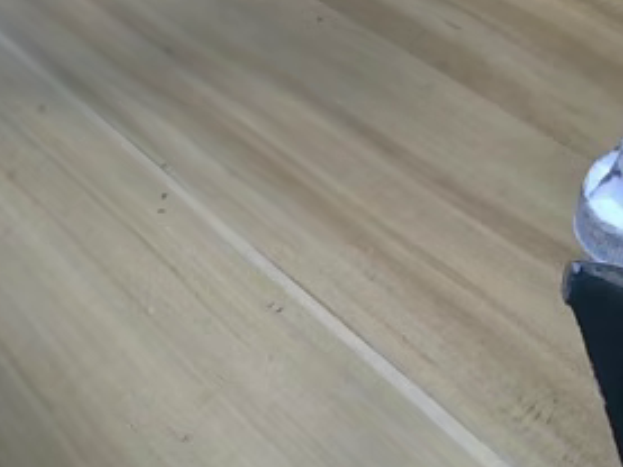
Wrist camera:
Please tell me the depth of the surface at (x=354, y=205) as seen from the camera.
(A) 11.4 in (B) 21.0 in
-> A
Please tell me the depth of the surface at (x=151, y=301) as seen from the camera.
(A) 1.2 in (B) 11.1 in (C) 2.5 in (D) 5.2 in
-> B
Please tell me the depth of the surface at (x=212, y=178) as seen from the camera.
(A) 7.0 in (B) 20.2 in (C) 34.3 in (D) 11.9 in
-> D
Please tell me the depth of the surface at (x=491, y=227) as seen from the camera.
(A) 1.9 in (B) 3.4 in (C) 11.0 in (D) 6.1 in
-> C
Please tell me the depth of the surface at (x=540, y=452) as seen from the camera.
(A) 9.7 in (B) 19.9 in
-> A
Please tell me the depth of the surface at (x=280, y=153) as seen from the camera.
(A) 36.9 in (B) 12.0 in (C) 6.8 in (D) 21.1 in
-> B
